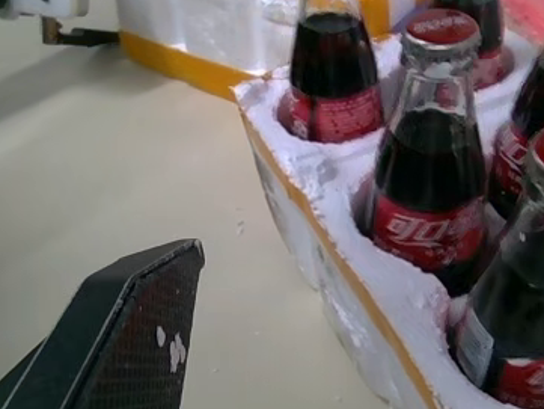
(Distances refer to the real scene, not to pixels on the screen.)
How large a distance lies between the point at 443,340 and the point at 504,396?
2.8 centimetres

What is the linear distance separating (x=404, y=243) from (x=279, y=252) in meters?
0.136

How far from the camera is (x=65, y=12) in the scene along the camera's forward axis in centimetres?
49.2

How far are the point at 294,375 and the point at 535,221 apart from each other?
7.24 inches

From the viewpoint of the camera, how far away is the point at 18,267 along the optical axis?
1.294ft

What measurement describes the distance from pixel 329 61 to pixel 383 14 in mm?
184

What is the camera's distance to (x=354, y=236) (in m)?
0.252

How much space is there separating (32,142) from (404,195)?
352 millimetres

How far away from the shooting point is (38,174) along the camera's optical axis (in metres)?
0.460

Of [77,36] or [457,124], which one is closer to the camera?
[457,124]

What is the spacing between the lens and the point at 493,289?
0.603ft

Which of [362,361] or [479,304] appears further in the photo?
[362,361]

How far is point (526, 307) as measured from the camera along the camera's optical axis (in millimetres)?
175

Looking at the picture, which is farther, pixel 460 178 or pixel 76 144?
pixel 76 144

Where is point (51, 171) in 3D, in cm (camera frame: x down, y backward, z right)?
(-2.4, -46.0, -16.3)

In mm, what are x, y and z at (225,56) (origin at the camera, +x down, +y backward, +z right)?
(-115, -478, -36)

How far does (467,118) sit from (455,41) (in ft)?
0.109

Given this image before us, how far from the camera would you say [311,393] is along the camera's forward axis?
30.3 cm

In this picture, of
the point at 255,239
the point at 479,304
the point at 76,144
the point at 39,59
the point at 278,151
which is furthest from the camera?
the point at 39,59

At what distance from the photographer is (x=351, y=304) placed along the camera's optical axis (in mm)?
260

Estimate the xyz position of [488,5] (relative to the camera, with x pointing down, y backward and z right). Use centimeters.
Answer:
(-10.3, -30.4, 11.2)

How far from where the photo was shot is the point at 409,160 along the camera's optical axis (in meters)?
0.230

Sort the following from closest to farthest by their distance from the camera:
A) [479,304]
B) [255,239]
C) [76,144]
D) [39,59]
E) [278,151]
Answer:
[479,304] → [278,151] → [255,239] → [76,144] → [39,59]
